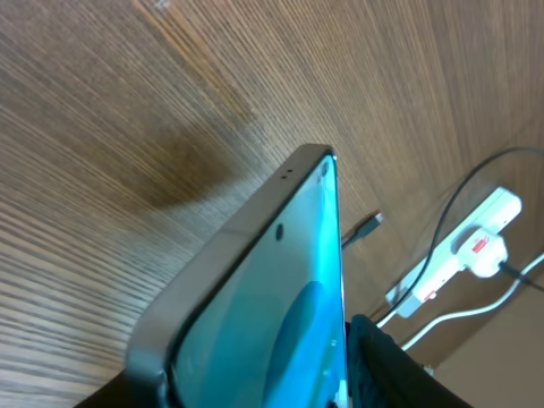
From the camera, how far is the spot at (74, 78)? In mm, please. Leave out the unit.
184
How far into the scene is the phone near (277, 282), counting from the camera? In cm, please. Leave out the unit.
9.4
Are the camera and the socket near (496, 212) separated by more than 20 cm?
Yes
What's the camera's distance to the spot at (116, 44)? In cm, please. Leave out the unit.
18.5
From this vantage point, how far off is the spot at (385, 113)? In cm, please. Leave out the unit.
29.5
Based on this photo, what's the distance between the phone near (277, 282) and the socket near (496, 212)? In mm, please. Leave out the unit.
443
